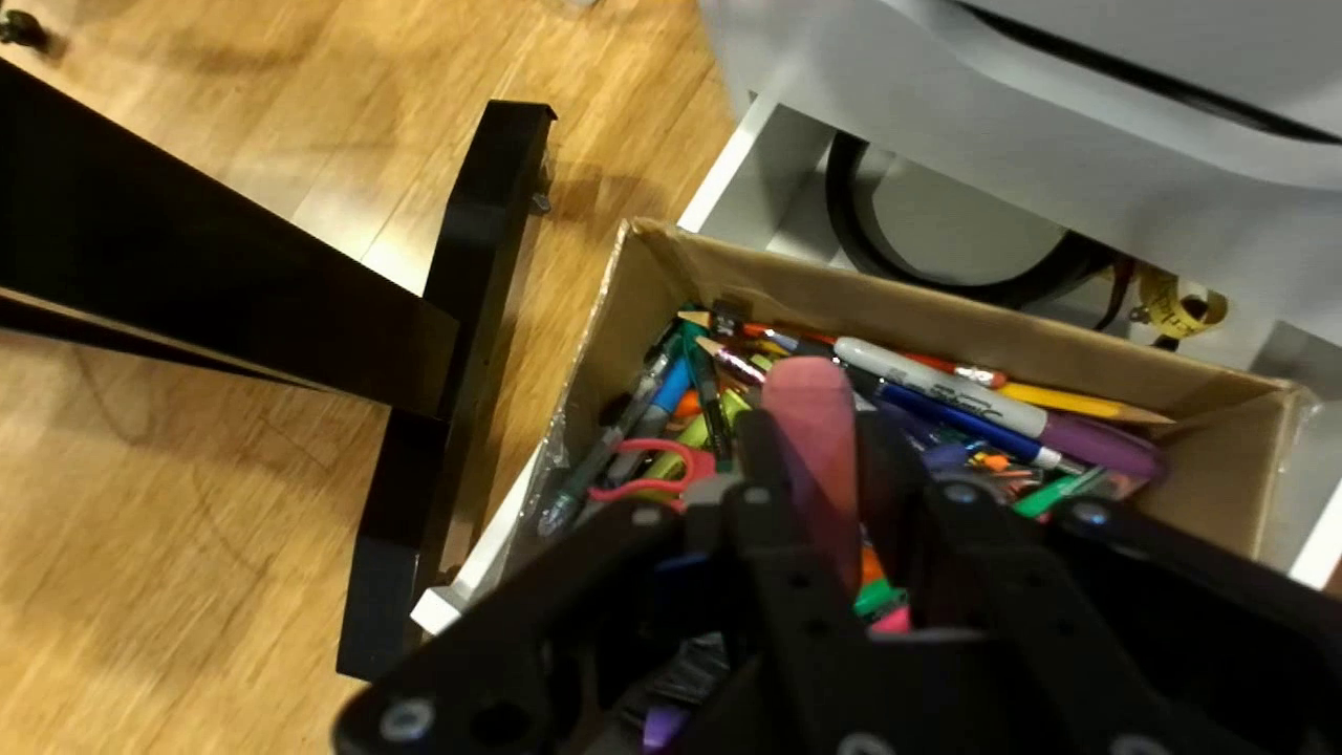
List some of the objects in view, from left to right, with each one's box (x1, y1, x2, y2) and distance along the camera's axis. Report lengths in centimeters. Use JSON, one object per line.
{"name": "black metal table leg", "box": [0, 62, 555, 678], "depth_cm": 41.7}
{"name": "white drawer", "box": [413, 99, 1342, 632], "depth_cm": 45.5}
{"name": "cardboard box", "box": [541, 219, 1307, 557], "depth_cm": 26.0}
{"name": "blue pen", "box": [605, 355, 691, 487], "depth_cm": 34.8}
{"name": "green pen", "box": [643, 389, 751, 479], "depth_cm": 33.7}
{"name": "green pen", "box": [681, 321, 733, 473], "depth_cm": 34.4}
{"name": "black cable", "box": [825, 131, 1119, 308], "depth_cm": 44.6}
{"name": "purple marker", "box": [834, 337, 1163, 478], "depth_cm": 29.5}
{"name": "blue pen", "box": [848, 368, 1085, 474], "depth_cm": 30.7}
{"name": "yellow pencil", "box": [998, 382, 1173, 425], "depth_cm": 28.8}
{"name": "black cable", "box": [1094, 256, 1137, 331], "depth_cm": 42.2}
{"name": "yellow measuring tape", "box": [1137, 264, 1229, 339], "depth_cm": 42.3}

